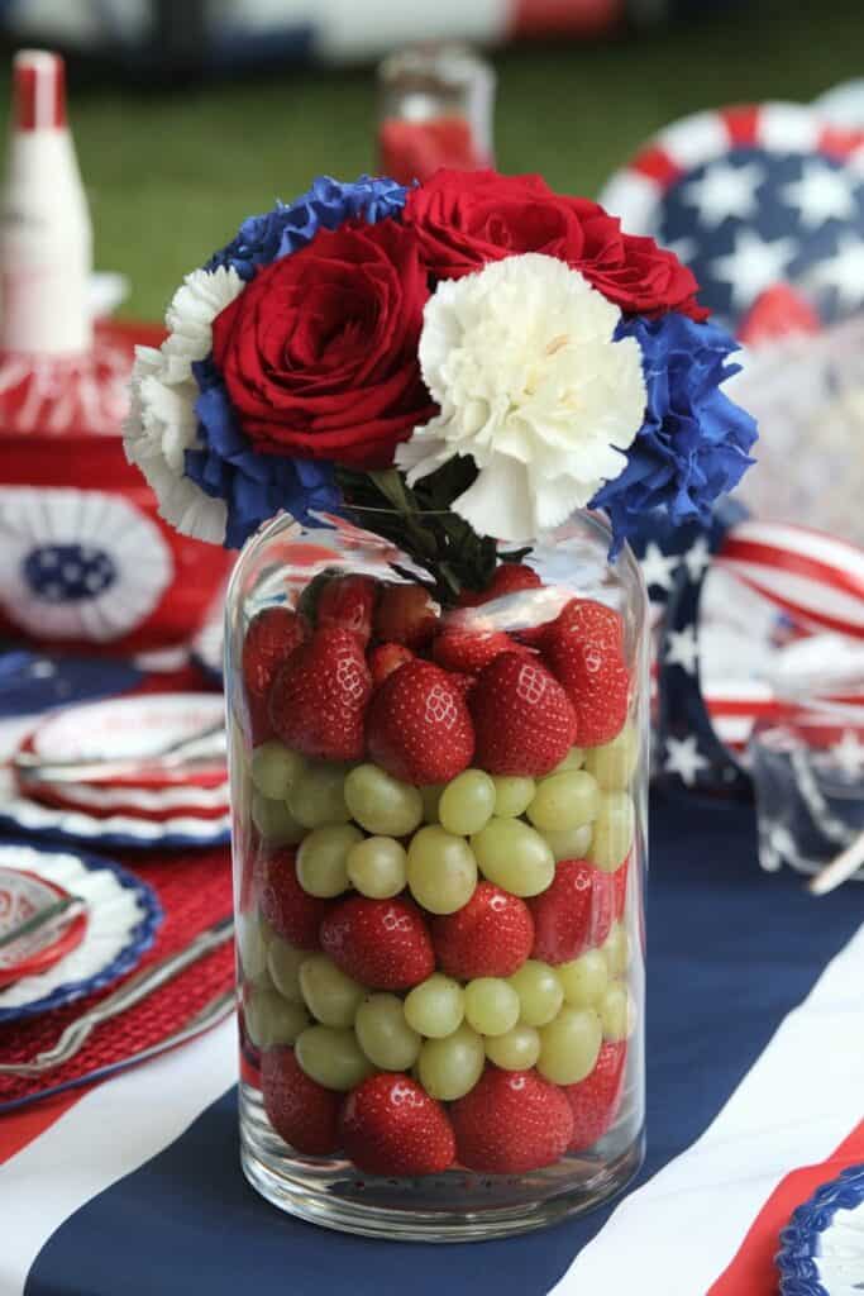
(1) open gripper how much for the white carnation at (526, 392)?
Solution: It measures about 2.7 in.
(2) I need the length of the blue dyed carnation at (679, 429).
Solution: Roughly 2.4 in.
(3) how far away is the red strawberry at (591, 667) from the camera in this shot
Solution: Depth: 30.5 in.
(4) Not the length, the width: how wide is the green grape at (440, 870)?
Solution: Approximately 0.7 in.
